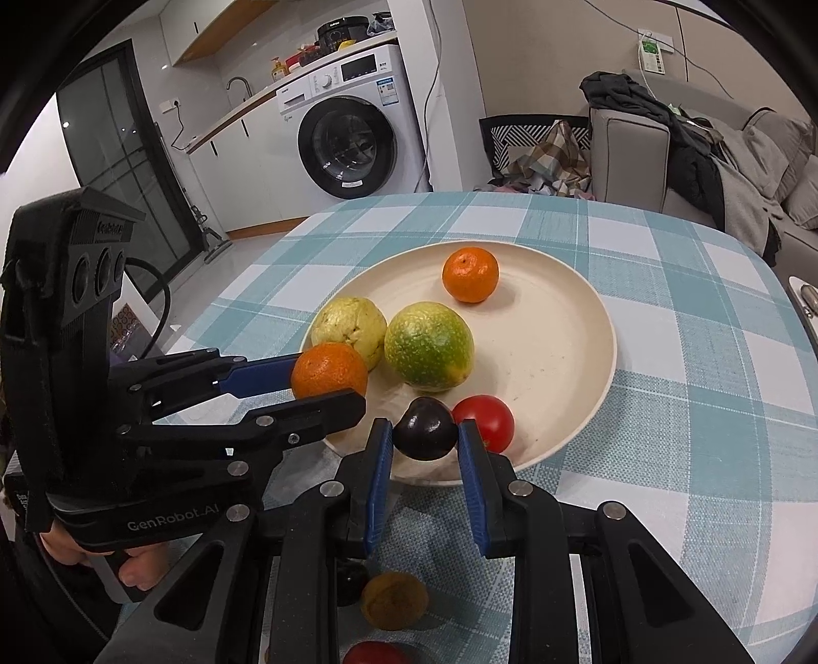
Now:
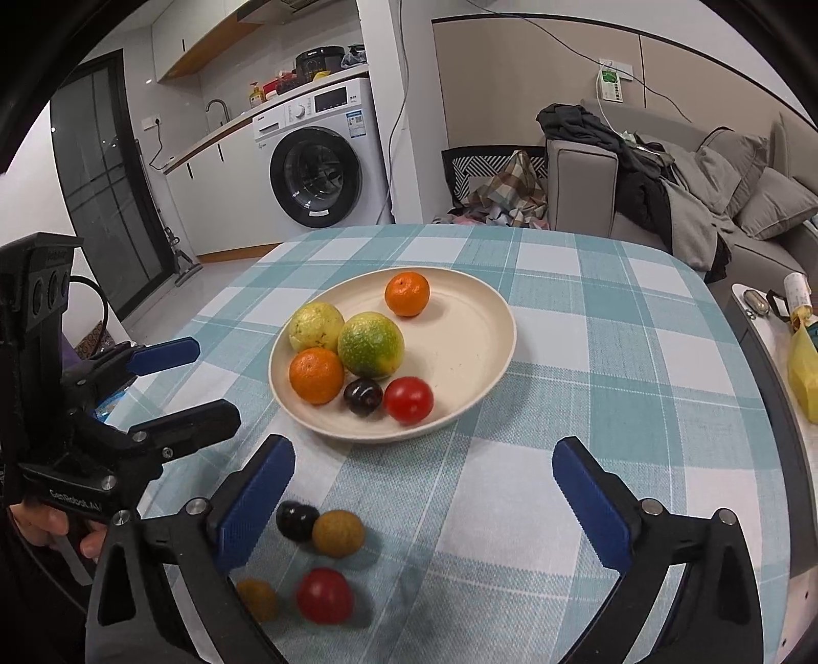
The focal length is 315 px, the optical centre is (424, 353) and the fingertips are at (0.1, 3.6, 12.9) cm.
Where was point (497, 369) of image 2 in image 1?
[598, 382]
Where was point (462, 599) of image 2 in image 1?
out of view
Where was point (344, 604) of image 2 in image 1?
out of view
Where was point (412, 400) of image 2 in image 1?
[490, 430]
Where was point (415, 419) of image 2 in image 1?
[495, 452]
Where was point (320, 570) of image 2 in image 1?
[370, 644]
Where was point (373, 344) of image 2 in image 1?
[439, 347]
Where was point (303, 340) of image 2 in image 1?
[327, 333]
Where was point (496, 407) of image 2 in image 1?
[589, 429]
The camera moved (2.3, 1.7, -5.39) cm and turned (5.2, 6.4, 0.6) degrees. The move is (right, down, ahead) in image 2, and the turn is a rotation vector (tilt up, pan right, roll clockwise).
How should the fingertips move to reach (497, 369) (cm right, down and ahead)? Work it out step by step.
Same point in image 1: (598, 382)
Lens distortion: too large to triangulate
Depth by eye ≈ 20.9 cm
Right of the camera = (x - centre x) * depth / focal length = (497 - 424) * 20.9 / 315 = 4.8 cm
Down from the camera = (y - centre y) * depth / focal length = (369 - 353) * 20.9 / 315 = 1.1 cm
Offset = (right, down, depth) - fingertips = (4.8, 1.1, 20.9) - (0.1, 3.6, 12.9) = (4.7, -2.5, 8.0) cm
Is that point where the fingertips would close? no
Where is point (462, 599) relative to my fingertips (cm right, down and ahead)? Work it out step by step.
Same point in image 1: out of view, so can't triangulate
Depth by eye ≈ 12.1 cm
Right of the camera ≈ 1.9 cm
Down from the camera ≈ 12.3 cm
Offset = (right, down, depth) - fingertips = (1.9, 12.3, 12.1) - (0.1, 3.6, 12.9) = (1.8, 8.7, -0.8) cm
Is that point where the fingertips would close? no
